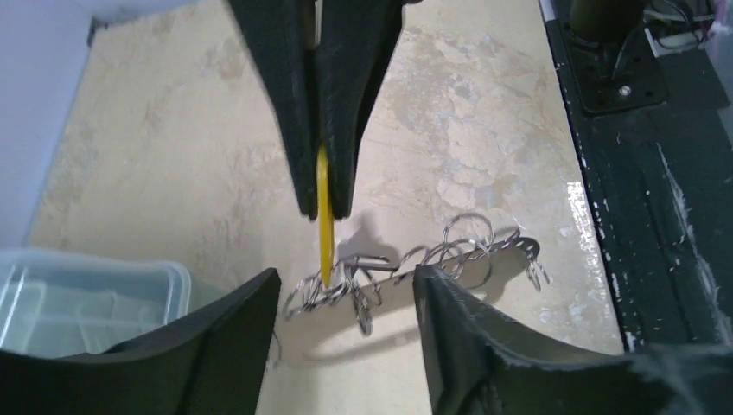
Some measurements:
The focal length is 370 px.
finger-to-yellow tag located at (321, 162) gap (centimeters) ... 5.5
